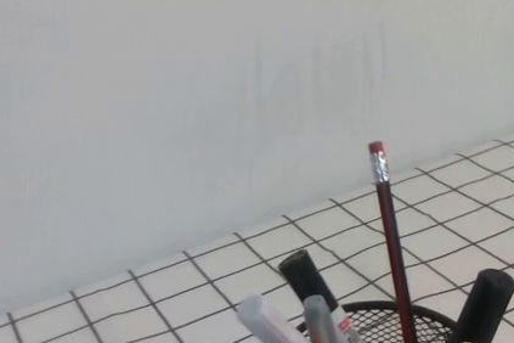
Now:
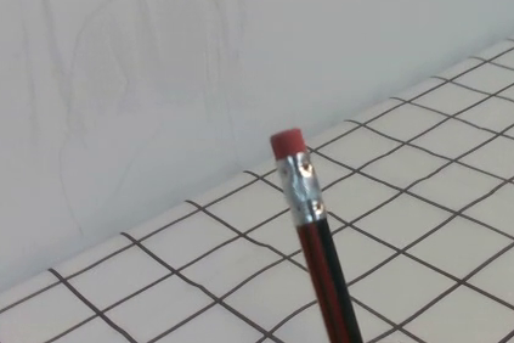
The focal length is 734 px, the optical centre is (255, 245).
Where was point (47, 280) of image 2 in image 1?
[233, 239]
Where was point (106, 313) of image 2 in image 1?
[268, 261]
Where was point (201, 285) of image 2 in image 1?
[332, 251]
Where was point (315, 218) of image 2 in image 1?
[384, 180]
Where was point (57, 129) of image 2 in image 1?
[251, 142]
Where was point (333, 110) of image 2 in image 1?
[445, 145]
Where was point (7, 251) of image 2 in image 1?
[210, 217]
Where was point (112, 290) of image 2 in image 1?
[273, 248]
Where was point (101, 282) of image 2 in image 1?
[267, 244]
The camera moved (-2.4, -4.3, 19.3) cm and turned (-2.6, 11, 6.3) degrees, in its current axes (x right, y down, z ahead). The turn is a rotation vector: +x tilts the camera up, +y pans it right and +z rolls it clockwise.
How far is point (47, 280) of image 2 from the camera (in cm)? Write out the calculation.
Match in image 1: (233, 239)
Lens distortion: small
With the camera's turn undone = (233, 239) rotated by (2.6, -11, -6.3) degrees = (87, 215)
Shift in y = 215 - 280 = -65 px
Pixels from centre = 215 - 245 = -30 px
Depth = (focal length * move down - pixels from centre * move ahead) / shift = (734 * (-4.3) - (-30) * 19.3) / (-65) = (-3156.2 - (-579)) / (-65) = -2577.2 / (-65) = 39.6 cm
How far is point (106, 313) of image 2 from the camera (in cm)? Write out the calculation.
Match in image 1: (268, 261)
Lens distortion: small
With the camera's turn undone = (268, 261) rotated by (2.6, -11, -6.3) degrees = (126, 234)
Shift in y = 234 - 313 = -79 px
Pixels from centre = 234 - 245 = -11 px
Depth = (focal length * move down - pixels from centre * move ahead) / shift = (734 * (-4.3) - (-11) * 19.3) / (-79) = (-3156.2 - (-212.3)) / (-79) = -2943.9 / (-79) = 37.3 cm
